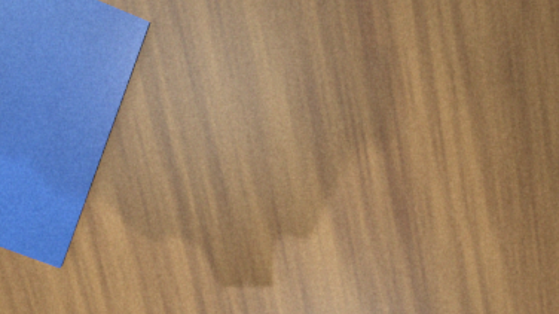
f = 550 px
Input: Quick one: depth of the spot at pixel (225, 88) in inches?
Output: Around 6.7 in.
Input: The spot at pixel (220, 295) — depth in inches?
Output: Around 7.1 in.
Input: What is the depth value of the spot at pixel (521, 157) in inches?
Output: Around 7.0 in.
Input: What's the distance to the spot at pixel (43, 273) from the camera position in inches?
Output: Around 6.9 in.
Input: Camera-to-spot at pixel (364, 253) range in inches?
Output: Around 7.1 in.
Input: what is distance of the spot at pixel (177, 116) to the camera
In inches, please.
Output: Around 6.7 in.
Input: Depth estimate for the spot at pixel (173, 311), please. In inches, please.
Output: Around 7.1 in.
